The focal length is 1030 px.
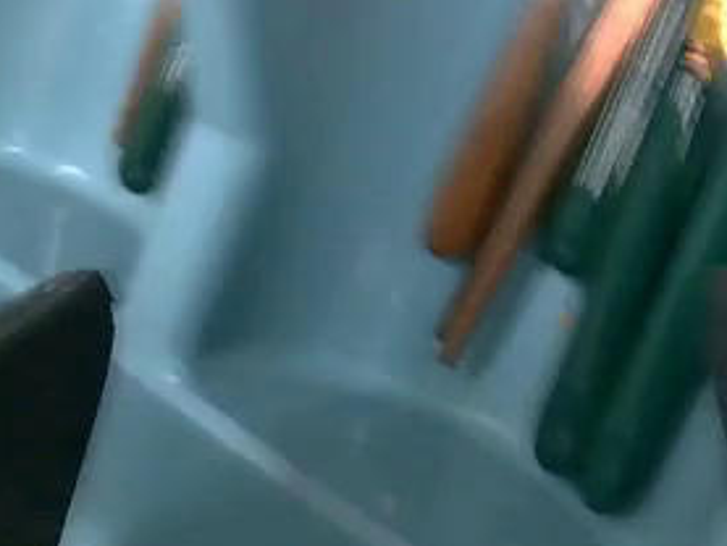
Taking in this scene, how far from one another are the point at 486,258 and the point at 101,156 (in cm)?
10.5

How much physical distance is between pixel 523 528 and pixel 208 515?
5.8 cm

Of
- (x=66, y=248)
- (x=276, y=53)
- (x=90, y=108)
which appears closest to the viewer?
(x=276, y=53)

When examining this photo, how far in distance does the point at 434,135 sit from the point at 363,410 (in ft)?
0.188

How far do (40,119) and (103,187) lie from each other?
23 millimetres

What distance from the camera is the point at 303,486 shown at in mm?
186

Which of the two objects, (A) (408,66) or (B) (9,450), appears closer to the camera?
(B) (9,450)

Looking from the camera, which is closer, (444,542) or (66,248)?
(444,542)

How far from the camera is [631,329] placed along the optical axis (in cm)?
19.3

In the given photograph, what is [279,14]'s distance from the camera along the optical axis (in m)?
0.176

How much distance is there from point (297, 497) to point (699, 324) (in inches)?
3.06

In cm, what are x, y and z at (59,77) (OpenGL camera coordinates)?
(-7.4, 4.8, -25.1)

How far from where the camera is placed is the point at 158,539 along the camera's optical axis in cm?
16.7

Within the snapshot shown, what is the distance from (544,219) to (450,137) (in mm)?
24

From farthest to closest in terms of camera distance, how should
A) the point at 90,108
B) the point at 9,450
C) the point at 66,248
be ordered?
the point at 90,108 → the point at 66,248 → the point at 9,450

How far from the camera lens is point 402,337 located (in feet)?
0.703

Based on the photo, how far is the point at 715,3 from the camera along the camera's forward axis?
0.580ft

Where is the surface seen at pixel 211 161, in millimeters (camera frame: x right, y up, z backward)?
(-28, 21, -190)

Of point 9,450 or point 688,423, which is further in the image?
point 688,423

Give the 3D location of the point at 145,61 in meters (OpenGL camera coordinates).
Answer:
(-0.052, 0.051, -0.247)

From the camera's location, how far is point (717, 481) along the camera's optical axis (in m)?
0.178

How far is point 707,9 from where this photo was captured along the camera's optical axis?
0.177 meters

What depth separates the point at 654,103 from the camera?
18.4 cm
